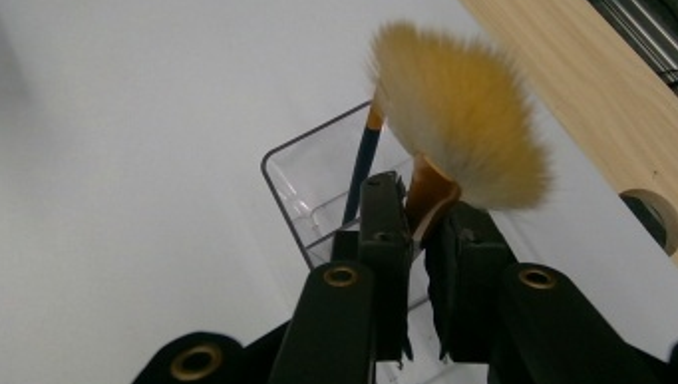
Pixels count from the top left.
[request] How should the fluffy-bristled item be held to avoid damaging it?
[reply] By its handle, not the bristles
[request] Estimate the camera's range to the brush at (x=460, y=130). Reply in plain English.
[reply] Approximately 79 mm.
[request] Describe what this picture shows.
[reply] A black gripper holds a brush with fluffy yellowish bristles above a clear plastic container on a white surface.
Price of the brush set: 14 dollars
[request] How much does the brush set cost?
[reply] The brush set costs 14 dollars.
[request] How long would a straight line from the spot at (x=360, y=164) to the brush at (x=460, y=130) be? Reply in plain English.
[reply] Roughly 130 mm.
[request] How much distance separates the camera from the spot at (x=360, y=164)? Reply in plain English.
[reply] Maybe 208 mm.
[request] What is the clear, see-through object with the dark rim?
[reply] A transparent plastic container
